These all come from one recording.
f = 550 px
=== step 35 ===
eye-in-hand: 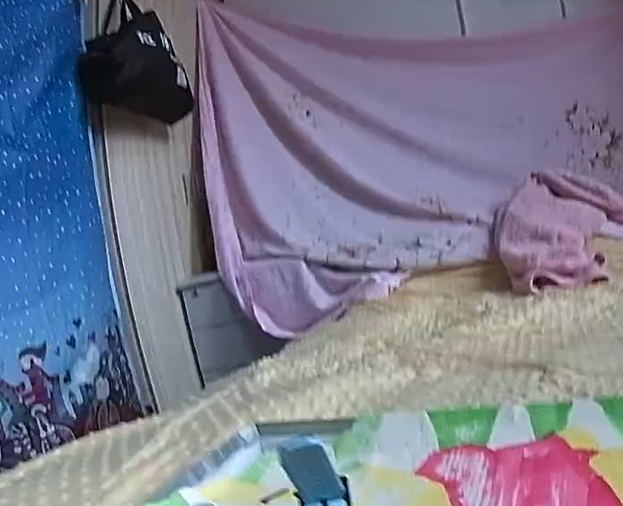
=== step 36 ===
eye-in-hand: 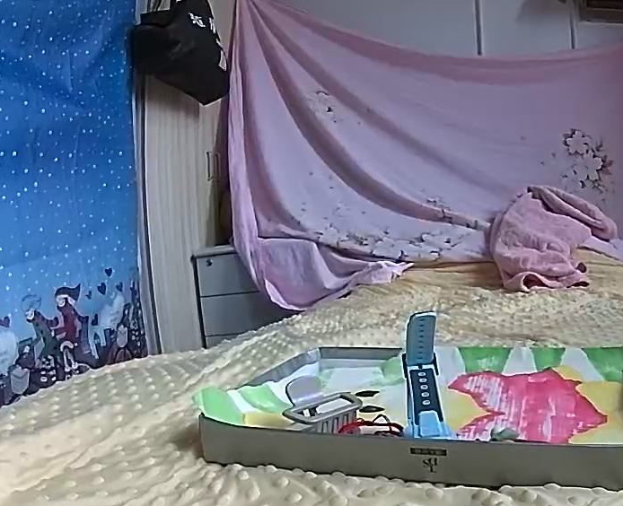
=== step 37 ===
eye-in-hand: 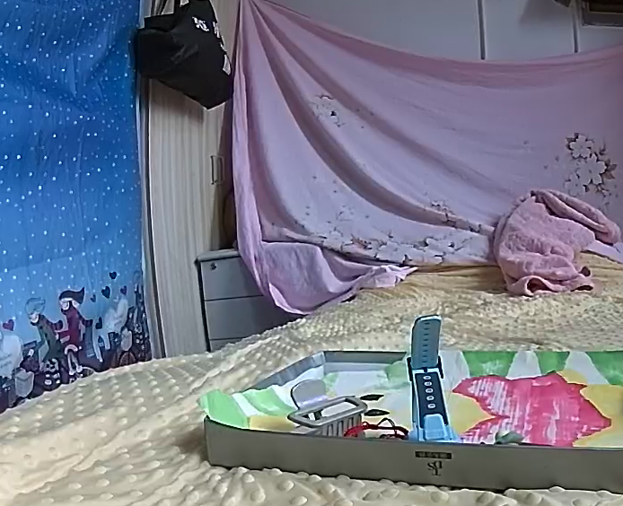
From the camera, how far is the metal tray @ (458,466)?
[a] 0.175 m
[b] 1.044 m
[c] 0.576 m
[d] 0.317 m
d
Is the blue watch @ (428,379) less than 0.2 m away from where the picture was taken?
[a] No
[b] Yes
a
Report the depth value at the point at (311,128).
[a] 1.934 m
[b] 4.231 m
a
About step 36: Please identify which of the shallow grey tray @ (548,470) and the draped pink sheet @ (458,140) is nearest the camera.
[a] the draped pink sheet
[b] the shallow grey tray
b
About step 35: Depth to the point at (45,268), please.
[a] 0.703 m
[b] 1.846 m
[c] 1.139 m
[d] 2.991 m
c
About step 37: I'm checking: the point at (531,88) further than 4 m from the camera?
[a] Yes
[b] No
b
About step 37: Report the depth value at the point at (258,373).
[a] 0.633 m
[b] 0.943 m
a
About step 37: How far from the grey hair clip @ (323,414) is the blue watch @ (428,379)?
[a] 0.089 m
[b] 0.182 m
a
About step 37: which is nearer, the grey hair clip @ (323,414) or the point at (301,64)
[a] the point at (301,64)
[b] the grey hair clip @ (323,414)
b
